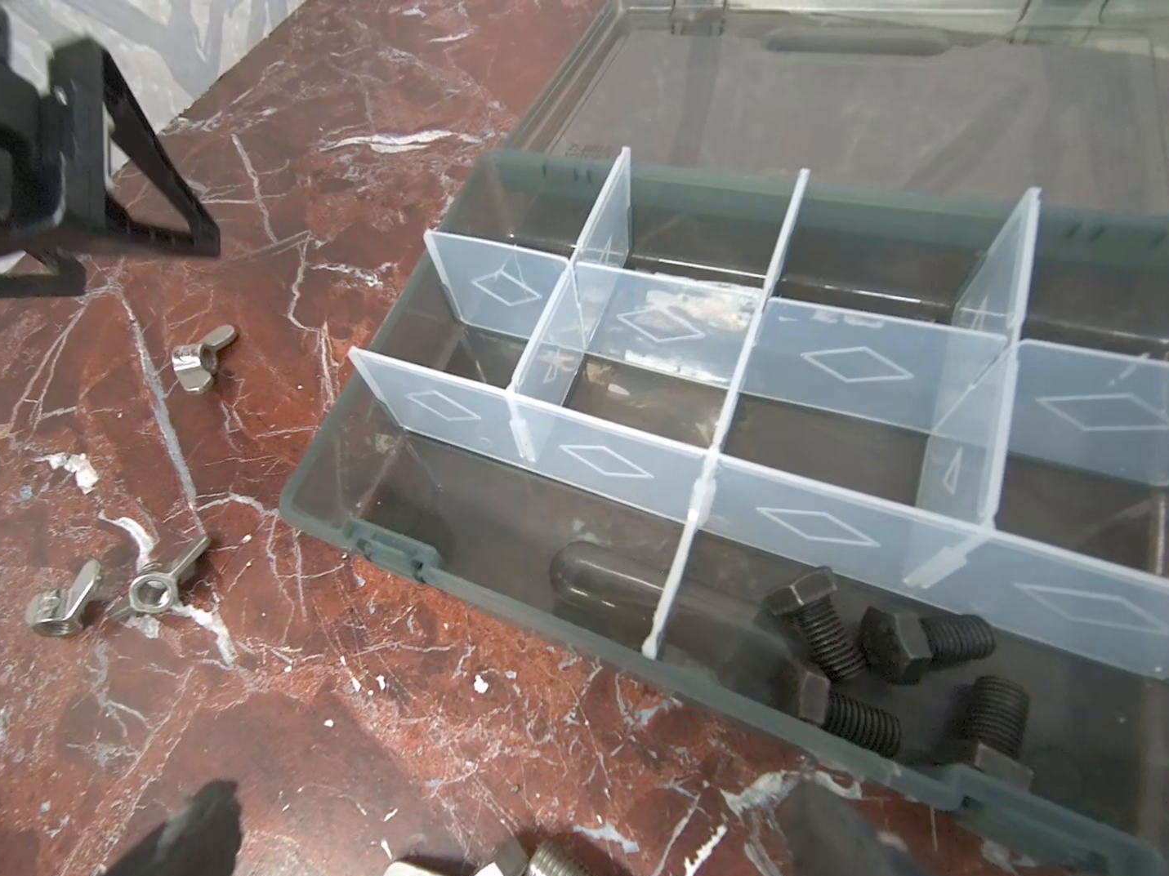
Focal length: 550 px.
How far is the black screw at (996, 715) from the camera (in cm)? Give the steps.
Real span ≈ 2.0 cm
Edge pixels: (989, 746), (1006, 679)
Apparent span = √((1006 − 989)² + (746 − 679)²) = 69 px
Depth = focal length × real span ÷ apparent span = 550 × 2.0 ÷ 69 = 15.9 cm
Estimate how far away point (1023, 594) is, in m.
0.164
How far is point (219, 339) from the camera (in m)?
0.327
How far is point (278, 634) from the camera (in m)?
0.247
